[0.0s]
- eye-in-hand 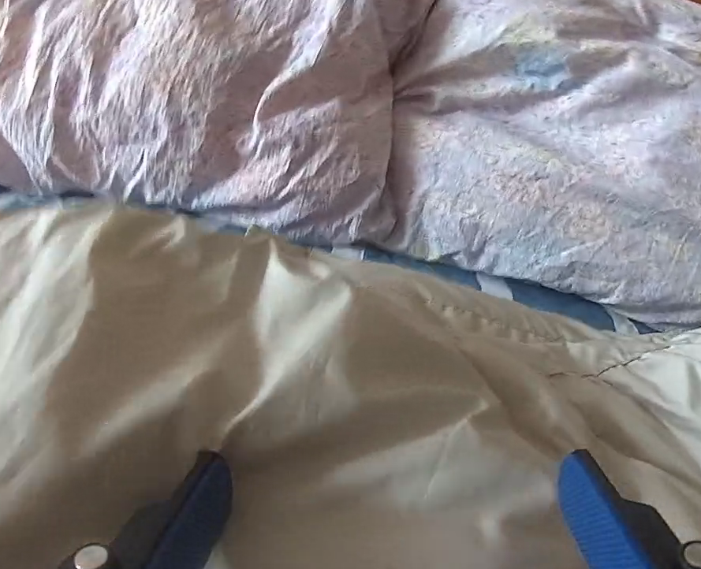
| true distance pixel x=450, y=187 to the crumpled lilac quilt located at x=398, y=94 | 111 mm |
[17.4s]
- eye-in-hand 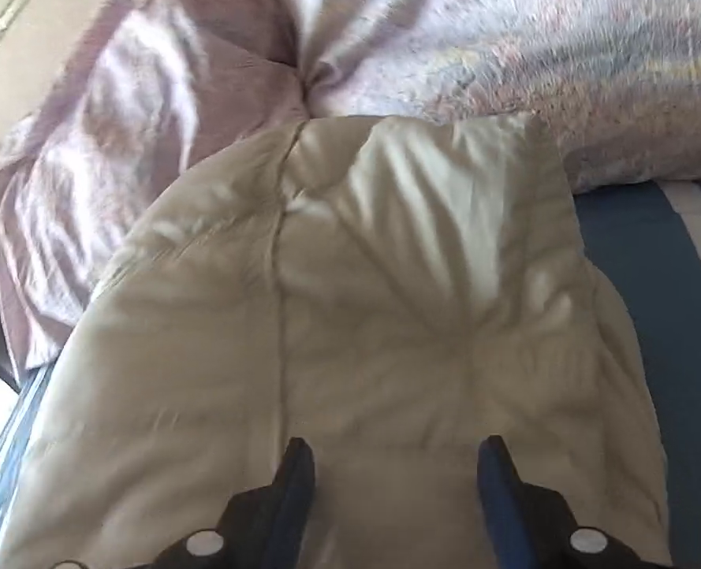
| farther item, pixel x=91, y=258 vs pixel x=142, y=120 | Pixel x=91, y=258 |
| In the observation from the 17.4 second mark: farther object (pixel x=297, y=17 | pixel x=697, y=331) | Pixel x=297, y=17 |
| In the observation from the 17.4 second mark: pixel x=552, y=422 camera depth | 120 mm |
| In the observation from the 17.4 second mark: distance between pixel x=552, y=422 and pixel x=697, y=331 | 134 mm |
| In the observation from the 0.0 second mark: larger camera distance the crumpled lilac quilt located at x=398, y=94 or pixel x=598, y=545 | The crumpled lilac quilt located at x=398, y=94 |
